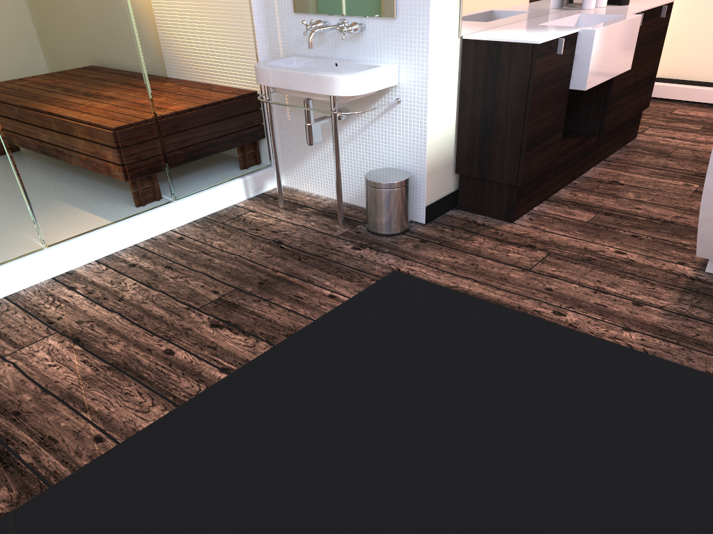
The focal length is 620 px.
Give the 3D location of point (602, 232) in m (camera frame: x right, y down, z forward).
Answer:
(1.18, -0.28, 2.95)

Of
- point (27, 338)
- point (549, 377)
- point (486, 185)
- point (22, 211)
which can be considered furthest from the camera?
point (486, 185)

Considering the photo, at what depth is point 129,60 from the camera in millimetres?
2727

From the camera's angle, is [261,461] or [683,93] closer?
[261,461]

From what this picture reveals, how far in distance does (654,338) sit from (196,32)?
7.94ft

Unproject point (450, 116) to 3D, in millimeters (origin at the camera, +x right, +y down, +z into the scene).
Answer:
(449, -840, 2955)

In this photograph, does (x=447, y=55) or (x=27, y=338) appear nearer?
(x=27, y=338)

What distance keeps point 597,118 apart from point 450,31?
1309mm

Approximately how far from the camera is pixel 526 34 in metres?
2.76

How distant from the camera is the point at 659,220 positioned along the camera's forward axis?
304cm

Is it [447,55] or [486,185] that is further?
[486,185]

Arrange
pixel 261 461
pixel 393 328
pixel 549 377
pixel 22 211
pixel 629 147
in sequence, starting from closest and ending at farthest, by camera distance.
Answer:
1. pixel 261 461
2. pixel 549 377
3. pixel 393 328
4. pixel 22 211
5. pixel 629 147

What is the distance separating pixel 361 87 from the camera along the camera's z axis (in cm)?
264

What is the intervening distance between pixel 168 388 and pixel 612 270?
1.85 metres

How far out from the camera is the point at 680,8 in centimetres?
496

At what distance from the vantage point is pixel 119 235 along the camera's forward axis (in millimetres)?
2933

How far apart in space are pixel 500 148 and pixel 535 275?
690 mm

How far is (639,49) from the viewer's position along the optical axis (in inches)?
142

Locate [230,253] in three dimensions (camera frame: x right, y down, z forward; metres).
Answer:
(-0.59, -0.18, 2.89)

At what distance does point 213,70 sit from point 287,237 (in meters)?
0.92

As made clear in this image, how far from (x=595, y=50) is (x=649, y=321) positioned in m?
1.39

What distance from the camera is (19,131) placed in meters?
2.46

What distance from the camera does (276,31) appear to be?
3155mm
